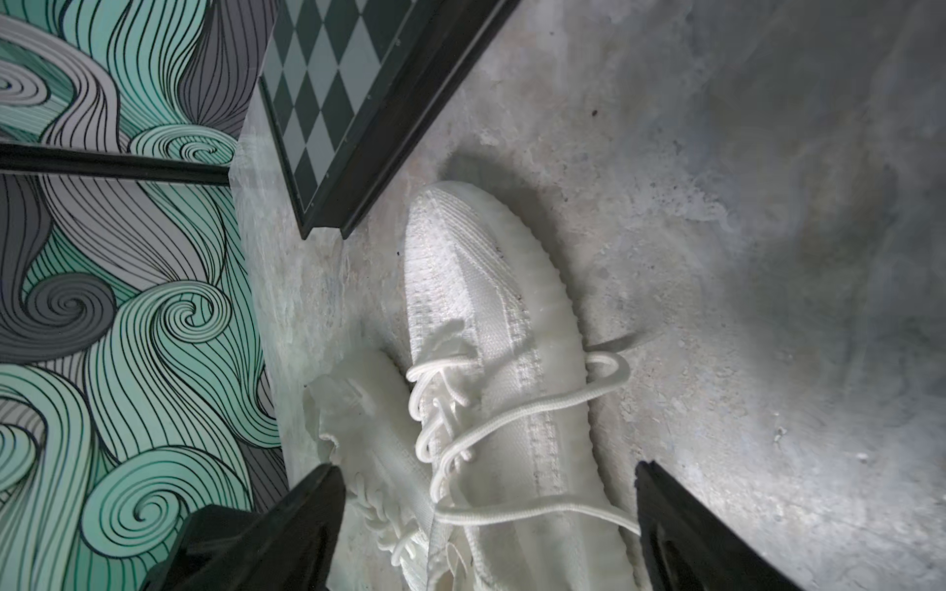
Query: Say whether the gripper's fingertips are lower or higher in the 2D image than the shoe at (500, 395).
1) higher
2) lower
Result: 2)
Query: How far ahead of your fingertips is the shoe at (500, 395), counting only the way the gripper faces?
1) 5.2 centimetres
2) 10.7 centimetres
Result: 1)
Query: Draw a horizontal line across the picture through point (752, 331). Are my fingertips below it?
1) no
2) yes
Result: 2)
